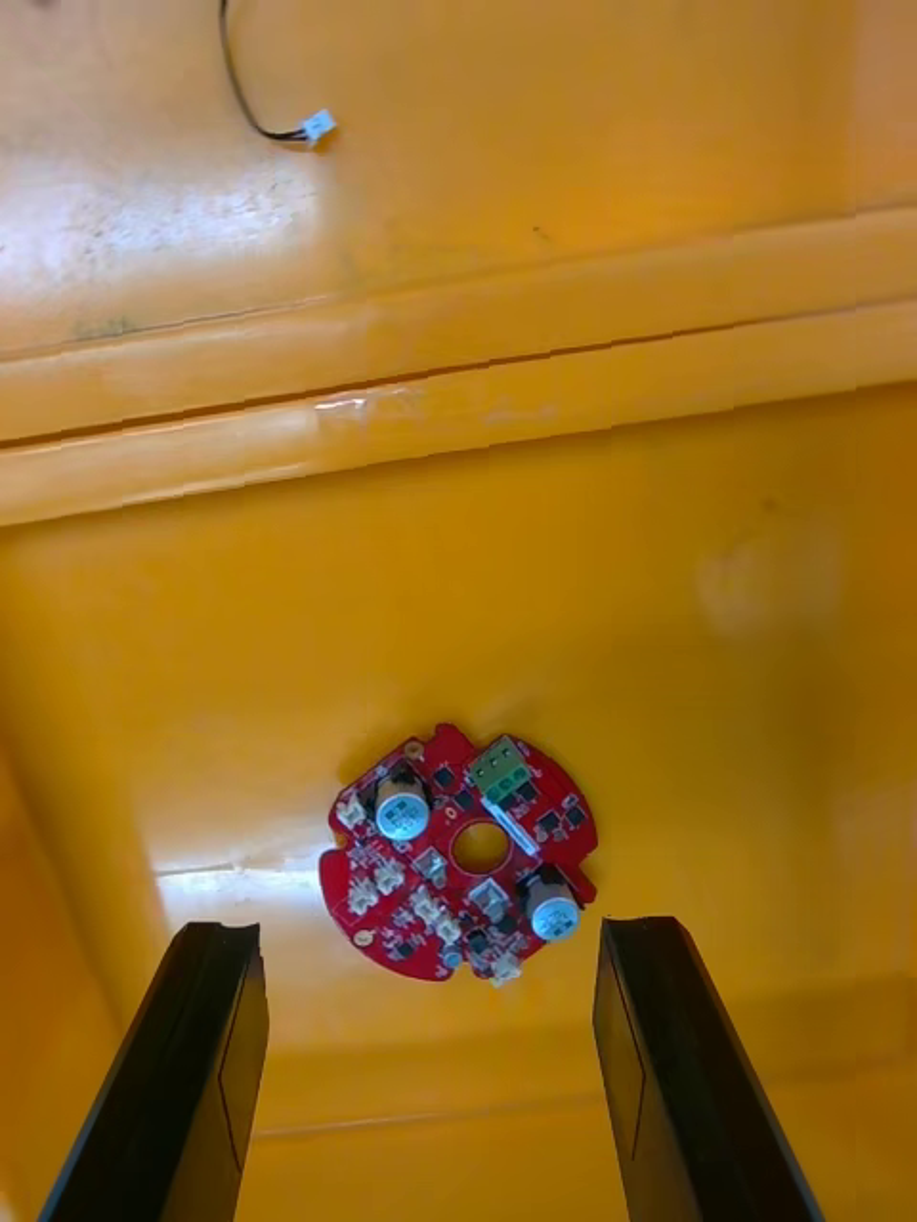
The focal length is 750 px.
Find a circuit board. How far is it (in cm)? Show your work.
Position in the image: (411, 905)
Endpoints: (355, 943), (564, 773)
Size in pixels = √((564 - 355)² + (943 - 773)²) = 269 px
True size ≈ 8.9 cm
Distance from the camera = focal length × true size / size in pixels = 750 × 8.9 / 269 = 24.8 cm
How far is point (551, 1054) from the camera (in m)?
0.29
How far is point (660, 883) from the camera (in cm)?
26.2
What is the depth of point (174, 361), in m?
0.14
